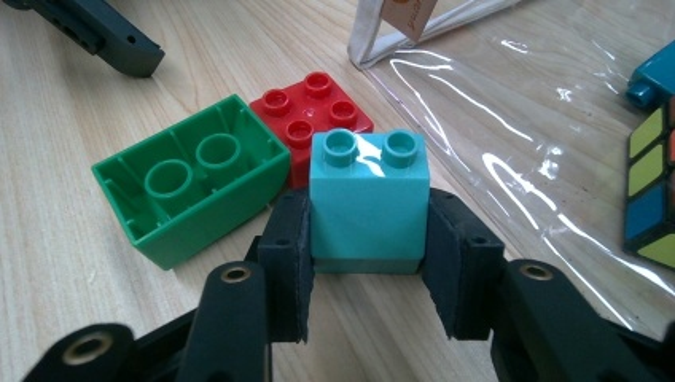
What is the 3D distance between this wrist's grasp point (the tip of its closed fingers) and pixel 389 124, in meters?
0.044

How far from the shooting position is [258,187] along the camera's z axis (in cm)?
10.2

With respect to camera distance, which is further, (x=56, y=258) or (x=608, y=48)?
(x=608, y=48)

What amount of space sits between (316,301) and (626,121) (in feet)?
0.468

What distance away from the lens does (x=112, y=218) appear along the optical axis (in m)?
0.117

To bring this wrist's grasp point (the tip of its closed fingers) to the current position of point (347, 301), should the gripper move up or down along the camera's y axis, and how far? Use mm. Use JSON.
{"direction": "down", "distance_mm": 26}

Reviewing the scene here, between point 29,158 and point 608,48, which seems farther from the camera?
point 608,48

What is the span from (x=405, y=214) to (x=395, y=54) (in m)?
0.105

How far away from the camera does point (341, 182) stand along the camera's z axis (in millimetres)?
81

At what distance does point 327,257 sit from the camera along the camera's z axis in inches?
3.40

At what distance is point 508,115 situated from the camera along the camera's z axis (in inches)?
5.56

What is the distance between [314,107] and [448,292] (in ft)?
0.242

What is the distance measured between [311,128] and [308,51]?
0.072m

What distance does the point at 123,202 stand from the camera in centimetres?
9.7

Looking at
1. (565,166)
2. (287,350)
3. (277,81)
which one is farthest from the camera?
(277,81)

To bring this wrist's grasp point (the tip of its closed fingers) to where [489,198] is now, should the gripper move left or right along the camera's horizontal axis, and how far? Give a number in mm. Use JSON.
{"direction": "right", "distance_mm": 44}

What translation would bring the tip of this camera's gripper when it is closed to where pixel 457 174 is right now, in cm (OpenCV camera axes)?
(3.5, -1.3, 1.3)

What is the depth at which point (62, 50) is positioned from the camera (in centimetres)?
16.4

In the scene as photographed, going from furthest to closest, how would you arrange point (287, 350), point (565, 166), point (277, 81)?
point (277, 81)
point (565, 166)
point (287, 350)

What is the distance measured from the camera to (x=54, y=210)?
118 millimetres

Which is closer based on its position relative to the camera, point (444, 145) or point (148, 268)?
point (148, 268)

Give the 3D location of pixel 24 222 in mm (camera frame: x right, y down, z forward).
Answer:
(-105, 10, 116)

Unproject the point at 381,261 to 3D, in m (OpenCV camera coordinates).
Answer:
(0.011, 0.018, 0.088)

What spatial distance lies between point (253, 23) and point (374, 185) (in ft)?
0.453

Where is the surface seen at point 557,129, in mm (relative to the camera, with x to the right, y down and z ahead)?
(88, -25, 137)

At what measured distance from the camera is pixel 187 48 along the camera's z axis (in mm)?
166

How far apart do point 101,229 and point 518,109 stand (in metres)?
0.163
